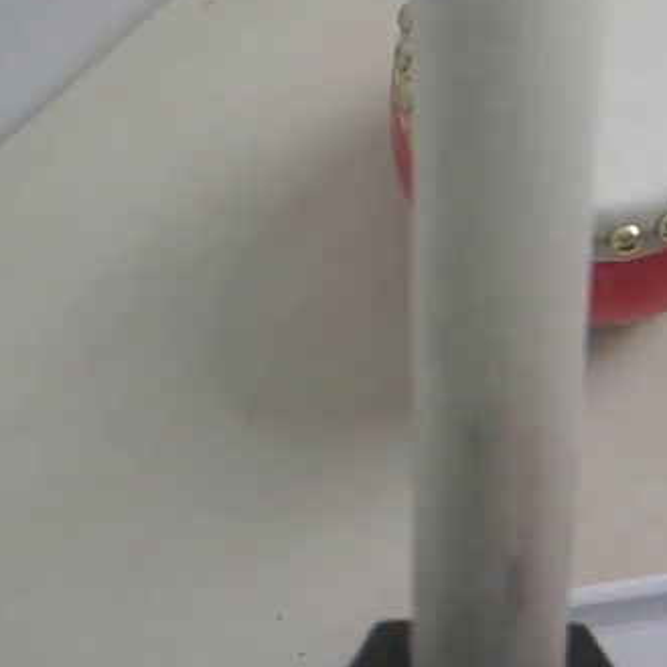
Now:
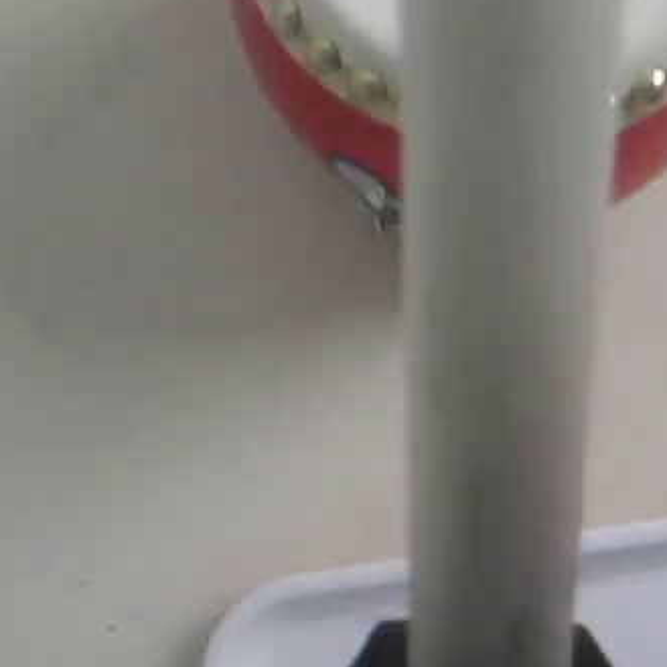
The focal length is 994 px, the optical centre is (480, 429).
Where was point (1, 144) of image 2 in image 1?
[211, 273]
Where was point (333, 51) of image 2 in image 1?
hidden
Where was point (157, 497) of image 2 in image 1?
[325, 545]
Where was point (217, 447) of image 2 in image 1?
[373, 503]
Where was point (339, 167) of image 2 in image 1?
hidden
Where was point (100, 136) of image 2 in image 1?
[285, 263]
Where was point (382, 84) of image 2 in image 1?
hidden
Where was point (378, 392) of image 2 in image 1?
hidden
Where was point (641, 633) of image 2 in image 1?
out of view
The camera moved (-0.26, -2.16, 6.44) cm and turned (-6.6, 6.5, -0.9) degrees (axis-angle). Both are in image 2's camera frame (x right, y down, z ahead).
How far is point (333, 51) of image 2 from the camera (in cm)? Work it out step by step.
In image 1: hidden, so can't triangulate
Depth by eye ≈ 21.1 cm
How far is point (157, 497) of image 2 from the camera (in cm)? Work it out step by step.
In image 1: (325, 545)
Lens distortion: small
Corrected for the turn = (325, 545) rotated by (6.6, -6.5, 0.9) degrees = (207, 428)
Parallax in y = 428 - 497 = -69 px
Pixels from centre = 428 - 429 = -1 px
Depth = (focal length · move down - pixels from centre · move ahead) / parallax = (994 · (-2.16) - (-1) · 6.44) / (-69) = (-2147.04 - (-6.44)) / (-69) = -2140.6 / (-69) = 31.0 cm
